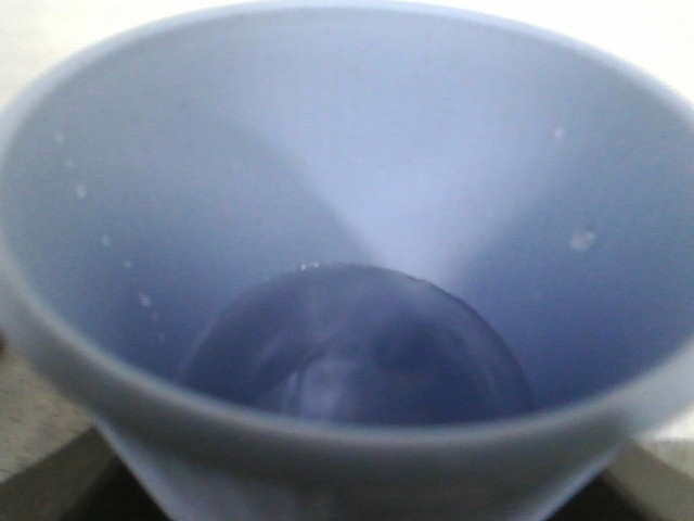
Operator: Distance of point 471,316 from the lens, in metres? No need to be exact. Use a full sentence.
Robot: The camera is separated from point 471,316 by 0.10 m.
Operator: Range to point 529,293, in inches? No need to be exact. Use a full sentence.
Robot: Point 529,293 lies at roughly 3 in from the camera.
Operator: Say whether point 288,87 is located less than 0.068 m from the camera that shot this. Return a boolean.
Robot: False
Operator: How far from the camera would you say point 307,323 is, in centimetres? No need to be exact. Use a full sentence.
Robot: The z-distance from the camera to point 307,323 is 10 cm.
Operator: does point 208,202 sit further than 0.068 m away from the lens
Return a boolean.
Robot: True
